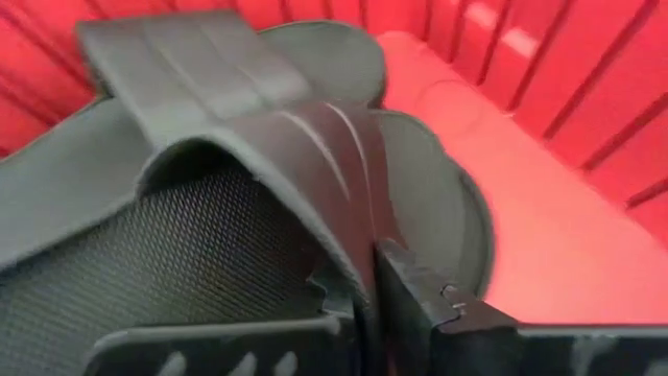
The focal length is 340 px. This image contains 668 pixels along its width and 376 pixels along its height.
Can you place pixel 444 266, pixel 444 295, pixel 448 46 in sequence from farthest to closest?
1. pixel 448 46
2. pixel 444 266
3. pixel 444 295

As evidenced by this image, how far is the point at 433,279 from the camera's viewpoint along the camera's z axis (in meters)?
0.077

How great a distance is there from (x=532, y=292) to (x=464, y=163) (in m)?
0.089

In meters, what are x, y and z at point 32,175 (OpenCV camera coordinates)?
(-0.144, -0.007, 0.159)

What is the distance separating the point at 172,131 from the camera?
0.146 meters

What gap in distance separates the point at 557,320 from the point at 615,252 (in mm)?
55

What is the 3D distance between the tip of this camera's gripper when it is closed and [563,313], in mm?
152

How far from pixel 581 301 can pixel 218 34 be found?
257 millimetres

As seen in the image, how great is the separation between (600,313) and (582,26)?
0.516 feet

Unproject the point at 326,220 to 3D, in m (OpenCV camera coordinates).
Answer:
(-0.002, 0.007, 0.081)

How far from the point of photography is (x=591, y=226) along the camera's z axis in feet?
0.676

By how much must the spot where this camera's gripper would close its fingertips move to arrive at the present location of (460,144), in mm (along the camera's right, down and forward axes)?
(76, -51, 124)

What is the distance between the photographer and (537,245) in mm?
206

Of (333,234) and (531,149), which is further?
(531,149)

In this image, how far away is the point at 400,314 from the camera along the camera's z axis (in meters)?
0.078

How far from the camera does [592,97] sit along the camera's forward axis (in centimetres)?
19.2

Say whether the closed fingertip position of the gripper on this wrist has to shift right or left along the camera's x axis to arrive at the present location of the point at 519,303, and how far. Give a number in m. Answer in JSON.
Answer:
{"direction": "right", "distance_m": 0.096}

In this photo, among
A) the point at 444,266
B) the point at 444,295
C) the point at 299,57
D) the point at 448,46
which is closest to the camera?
the point at 444,295

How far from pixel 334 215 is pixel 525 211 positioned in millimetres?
176

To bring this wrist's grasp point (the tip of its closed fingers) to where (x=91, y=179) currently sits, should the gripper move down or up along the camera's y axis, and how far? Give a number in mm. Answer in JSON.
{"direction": "up", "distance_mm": 25}

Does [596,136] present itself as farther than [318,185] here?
Yes

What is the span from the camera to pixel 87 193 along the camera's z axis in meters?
0.153

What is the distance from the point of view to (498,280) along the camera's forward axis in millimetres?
201

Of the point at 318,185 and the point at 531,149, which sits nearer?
the point at 318,185

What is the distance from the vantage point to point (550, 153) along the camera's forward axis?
0.227 meters

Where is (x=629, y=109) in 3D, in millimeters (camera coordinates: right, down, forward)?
(157, -44, 179)

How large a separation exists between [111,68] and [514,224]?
0.782ft
